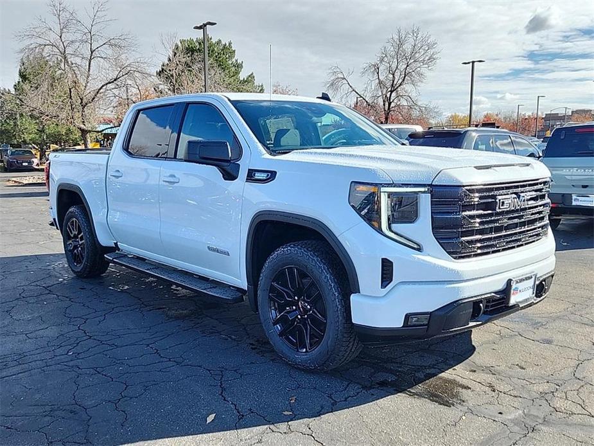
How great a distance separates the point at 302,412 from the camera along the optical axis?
3123mm

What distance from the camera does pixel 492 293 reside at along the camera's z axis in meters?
3.21

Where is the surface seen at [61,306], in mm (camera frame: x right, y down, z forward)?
(-2530, 900, 5328)

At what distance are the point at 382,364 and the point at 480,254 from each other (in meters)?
1.18

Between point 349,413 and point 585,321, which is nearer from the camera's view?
point 349,413

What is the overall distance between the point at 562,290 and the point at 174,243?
4315mm

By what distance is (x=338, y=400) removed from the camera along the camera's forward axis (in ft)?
10.7

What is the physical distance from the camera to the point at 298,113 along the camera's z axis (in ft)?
15.0

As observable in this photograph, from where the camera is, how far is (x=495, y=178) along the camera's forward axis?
325cm

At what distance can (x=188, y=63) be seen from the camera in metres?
27.5

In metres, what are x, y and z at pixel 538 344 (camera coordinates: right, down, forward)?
(2.02, 1.01, 4.15)

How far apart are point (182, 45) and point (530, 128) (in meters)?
67.3

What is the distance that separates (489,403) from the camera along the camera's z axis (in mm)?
3207

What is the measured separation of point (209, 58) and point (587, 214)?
86.4 ft

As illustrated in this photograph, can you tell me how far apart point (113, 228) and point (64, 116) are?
64.1 ft

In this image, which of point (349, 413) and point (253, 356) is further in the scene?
point (253, 356)

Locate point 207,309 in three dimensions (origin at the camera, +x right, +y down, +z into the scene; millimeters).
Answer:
(-928, 898, 5160)

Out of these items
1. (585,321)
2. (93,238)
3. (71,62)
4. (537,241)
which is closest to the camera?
(537,241)

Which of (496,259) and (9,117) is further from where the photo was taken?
(9,117)

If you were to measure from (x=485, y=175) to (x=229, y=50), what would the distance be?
3322 cm

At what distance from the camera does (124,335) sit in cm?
448

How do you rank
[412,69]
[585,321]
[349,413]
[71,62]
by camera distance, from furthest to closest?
[412,69]
[71,62]
[585,321]
[349,413]

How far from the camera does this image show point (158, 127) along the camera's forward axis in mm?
5066
